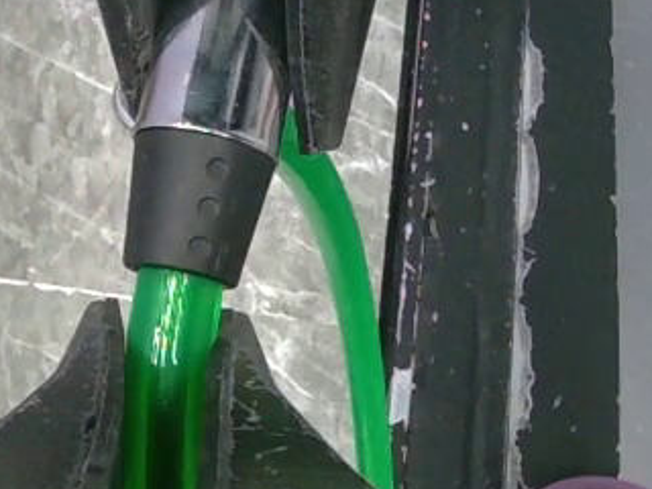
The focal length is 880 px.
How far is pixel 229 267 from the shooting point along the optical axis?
0.121m

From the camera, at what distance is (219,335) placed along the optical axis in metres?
0.125

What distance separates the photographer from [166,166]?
0.389 feet

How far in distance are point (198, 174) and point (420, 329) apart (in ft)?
1.240

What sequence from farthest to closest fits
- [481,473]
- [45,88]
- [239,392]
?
[45,88] > [481,473] > [239,392]

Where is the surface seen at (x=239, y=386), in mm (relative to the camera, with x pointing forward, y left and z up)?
(106, 11, -17)

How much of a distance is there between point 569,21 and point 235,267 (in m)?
0.485

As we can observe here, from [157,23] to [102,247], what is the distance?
379 millimetres

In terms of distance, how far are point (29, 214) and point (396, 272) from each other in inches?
8.28

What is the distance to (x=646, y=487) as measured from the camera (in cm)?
46.5

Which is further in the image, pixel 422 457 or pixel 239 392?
pixel 422 457

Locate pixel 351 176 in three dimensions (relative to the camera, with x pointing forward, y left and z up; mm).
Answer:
(514, -13, 40)

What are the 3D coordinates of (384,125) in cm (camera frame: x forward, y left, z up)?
(52.8, -3.3, 7.1)

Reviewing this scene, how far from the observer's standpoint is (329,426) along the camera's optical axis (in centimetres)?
46.4

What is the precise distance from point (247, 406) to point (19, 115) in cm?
45.6

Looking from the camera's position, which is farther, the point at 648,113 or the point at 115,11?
the point at 648,113

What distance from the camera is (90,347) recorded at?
118 mm

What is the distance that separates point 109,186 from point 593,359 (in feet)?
0.925

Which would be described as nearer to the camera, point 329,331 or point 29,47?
point 329,331

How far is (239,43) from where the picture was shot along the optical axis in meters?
0.120

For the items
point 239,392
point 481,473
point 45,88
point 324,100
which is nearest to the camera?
point 239,392

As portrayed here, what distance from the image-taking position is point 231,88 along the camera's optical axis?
0.119 meters

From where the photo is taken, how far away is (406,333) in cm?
48.4
